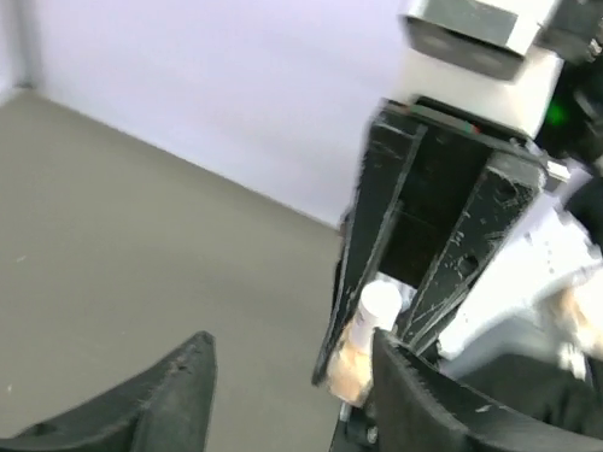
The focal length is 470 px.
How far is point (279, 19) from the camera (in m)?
0.666
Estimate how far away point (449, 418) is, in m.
0.080
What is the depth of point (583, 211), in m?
0.476
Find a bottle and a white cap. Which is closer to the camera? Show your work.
Bottle: pixel (350, 375), depth ≈ 20.4 cm
White cap: pixel (380, 304), depth ≈ 18.1 cm
Comparison: 18.1 < 20.4
Closer to the camera: white cap
